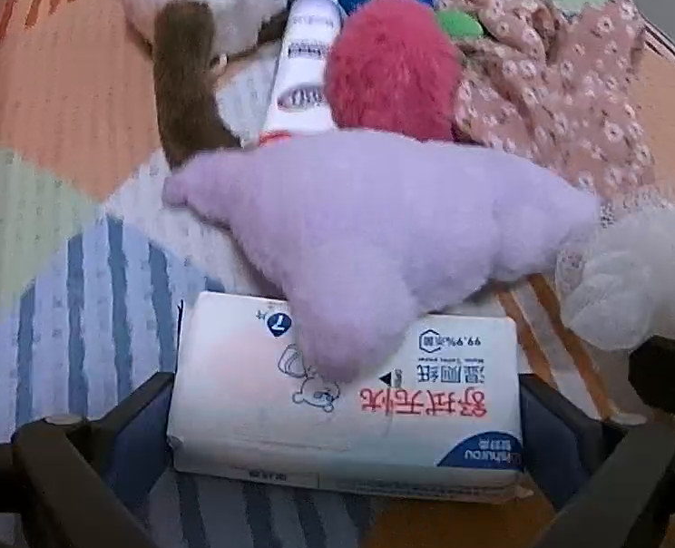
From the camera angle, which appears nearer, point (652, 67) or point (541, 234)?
point (541, 234)

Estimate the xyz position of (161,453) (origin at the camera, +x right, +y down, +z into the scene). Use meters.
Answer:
(-0.035, 0.036, 0.130)

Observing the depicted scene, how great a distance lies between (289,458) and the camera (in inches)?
5.18

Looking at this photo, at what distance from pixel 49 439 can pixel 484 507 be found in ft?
0.344

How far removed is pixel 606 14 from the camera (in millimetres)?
222

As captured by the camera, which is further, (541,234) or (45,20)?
(45,20)

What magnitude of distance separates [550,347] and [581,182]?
0.061 metres

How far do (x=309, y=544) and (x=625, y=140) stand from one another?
6.38 inches

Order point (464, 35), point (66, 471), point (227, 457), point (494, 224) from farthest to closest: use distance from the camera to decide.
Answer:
point (464, 35) → point (494, 224) → point (227, 457) → point (66, 471)

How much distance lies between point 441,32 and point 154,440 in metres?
0.150

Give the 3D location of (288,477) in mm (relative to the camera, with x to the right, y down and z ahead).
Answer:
(-10, 42, 135)

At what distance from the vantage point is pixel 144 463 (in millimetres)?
121

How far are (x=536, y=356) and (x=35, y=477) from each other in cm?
14.1

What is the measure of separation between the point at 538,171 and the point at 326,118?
77 millimetres

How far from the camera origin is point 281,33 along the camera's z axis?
0.263 meters

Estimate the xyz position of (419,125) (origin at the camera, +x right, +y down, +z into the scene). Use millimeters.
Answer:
(26, -46, 208)

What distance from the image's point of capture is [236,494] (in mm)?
152

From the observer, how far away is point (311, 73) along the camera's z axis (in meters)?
0.235

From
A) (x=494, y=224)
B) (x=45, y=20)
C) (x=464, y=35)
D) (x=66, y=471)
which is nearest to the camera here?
(x=66, y=471)

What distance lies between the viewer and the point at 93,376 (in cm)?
16.8

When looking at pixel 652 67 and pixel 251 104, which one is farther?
pixel 652 67

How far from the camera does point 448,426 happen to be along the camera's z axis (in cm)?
13.3

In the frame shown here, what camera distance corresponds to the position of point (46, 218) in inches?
7.95
